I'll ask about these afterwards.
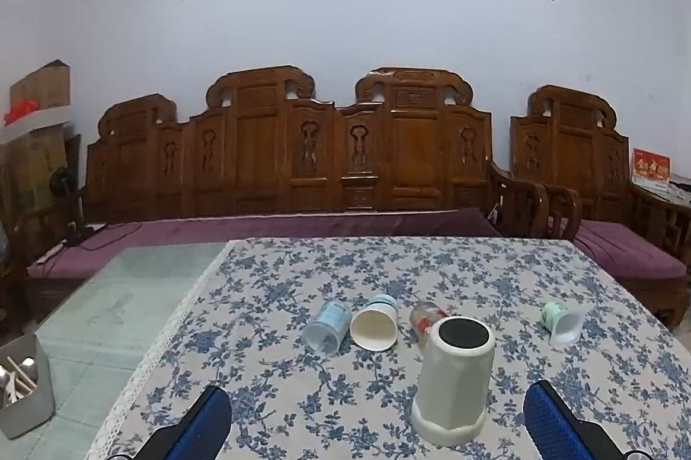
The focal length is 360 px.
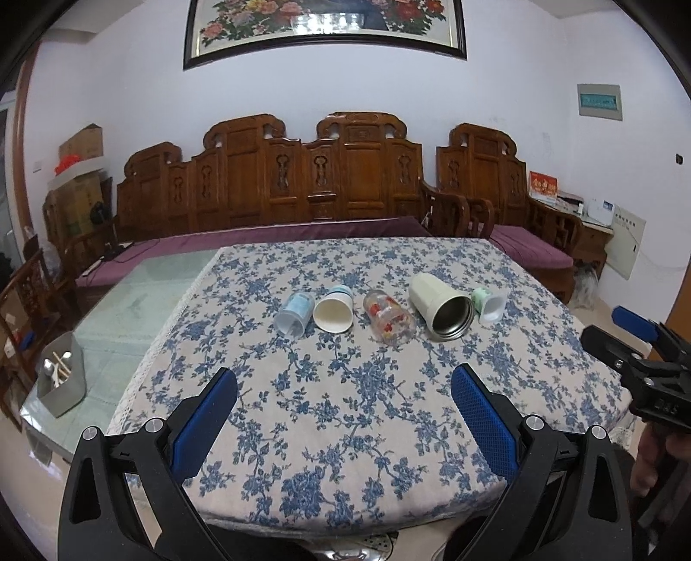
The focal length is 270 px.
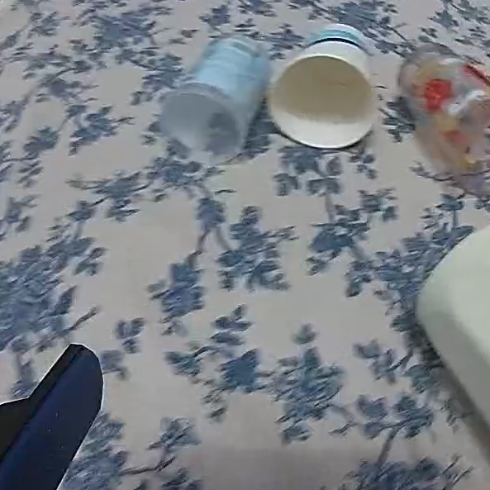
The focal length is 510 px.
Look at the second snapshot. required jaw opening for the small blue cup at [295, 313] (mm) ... 55
